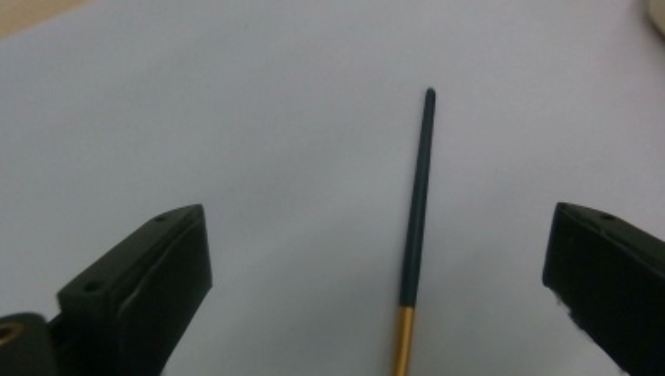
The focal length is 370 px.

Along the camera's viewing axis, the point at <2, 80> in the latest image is 18.2 centimeters out.
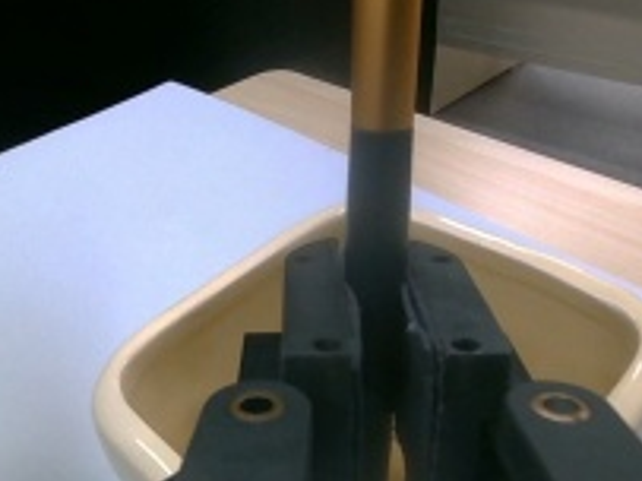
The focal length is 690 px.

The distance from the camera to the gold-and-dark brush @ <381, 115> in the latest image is 8.6 centimeters.
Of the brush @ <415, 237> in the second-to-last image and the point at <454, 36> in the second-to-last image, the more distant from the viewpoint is the point at <454, 36> in the second-to-last image.
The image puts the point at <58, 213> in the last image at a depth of 39.3 centimeters.
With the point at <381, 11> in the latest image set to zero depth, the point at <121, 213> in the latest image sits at 30.3 centimeters.
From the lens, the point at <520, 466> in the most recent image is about 6.5 centimeters away.
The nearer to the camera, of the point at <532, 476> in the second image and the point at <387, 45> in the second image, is the point at <532, 476> in the second image.
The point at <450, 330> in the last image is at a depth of 8.0 centimeters.
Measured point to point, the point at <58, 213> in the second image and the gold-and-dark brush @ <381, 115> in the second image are 34.5 centimeters apart.
